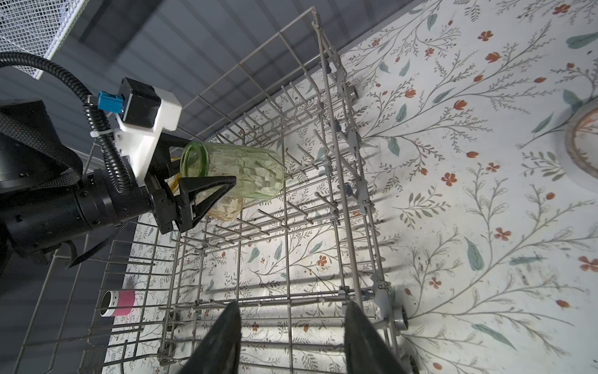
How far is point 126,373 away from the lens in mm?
546

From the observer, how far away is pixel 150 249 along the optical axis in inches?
26.54

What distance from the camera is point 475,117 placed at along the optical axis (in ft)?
1.020

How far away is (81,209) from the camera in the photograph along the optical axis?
217mm

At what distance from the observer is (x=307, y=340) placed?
13.30 inches

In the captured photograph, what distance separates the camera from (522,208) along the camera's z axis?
0.258 metres

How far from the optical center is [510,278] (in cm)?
24.6

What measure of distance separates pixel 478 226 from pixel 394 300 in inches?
5.12

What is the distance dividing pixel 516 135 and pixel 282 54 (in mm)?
451

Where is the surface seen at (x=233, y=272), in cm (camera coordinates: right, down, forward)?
(-13.4, 16.2, 46.1)

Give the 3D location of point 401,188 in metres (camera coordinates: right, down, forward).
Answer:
(0.148, 0.002, 0.334)

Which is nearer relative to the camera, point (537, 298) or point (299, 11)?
point (537, 298)

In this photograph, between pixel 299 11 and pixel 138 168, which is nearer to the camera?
pixel 138 168

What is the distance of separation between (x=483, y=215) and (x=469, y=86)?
176mm

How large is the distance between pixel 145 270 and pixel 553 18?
0.955 m

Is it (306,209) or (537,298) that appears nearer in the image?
(537,298)

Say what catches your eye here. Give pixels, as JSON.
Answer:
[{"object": "green ribbed glass", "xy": [239, 172]}, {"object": "amber glass", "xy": [225, 207]}]

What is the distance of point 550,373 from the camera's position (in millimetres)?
213
